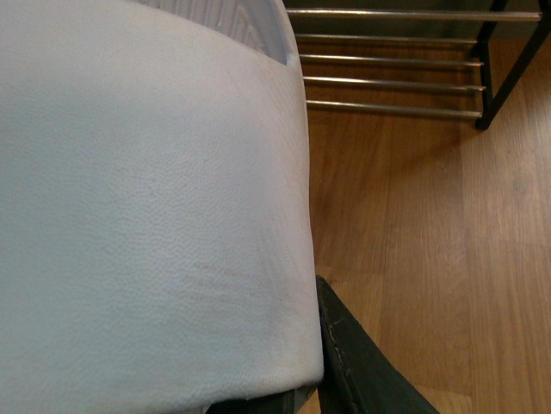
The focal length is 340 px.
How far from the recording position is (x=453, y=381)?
0.398 m

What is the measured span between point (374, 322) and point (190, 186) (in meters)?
0.423

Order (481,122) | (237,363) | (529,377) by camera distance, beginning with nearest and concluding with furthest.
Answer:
(237,363) → (529,377) → (481,122)

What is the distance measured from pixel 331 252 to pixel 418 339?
15.3cm

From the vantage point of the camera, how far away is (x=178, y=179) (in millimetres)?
63

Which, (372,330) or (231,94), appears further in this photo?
(372,330)

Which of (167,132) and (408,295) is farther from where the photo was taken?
(408,295)

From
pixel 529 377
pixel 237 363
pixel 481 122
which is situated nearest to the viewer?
pixel 237 363

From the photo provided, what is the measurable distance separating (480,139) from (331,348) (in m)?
0.579

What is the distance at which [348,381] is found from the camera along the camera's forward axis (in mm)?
63

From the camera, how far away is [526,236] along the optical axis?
18.22 inches

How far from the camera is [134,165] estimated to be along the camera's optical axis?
62mm

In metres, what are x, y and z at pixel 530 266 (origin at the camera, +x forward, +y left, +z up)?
(0.447, -0.336, -0.072)

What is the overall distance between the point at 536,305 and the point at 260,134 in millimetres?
503

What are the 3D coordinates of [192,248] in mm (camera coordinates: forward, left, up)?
(60, 15, -7)

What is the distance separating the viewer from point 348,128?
0.579 meters

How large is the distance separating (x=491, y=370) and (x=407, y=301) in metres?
0.117

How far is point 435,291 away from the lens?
0.446 meters

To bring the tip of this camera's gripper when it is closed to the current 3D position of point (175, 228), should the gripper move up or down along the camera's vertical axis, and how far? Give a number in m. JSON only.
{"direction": "up", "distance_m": 0.020}

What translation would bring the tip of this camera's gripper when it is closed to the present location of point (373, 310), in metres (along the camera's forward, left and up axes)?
(0.342, -0.118, -0.105)

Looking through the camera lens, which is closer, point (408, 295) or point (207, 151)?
point (207, 151)

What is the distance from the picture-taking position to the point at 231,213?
65 millimetres

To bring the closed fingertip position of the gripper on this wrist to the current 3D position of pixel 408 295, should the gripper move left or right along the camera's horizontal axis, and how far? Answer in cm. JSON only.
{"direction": "right", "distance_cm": 16.5}

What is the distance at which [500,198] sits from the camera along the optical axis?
48.8 cm

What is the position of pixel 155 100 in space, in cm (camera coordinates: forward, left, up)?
(6.7, 2.4, 2.2)

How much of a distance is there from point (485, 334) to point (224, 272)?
1.538 feet

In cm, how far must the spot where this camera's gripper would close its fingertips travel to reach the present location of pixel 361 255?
39.4
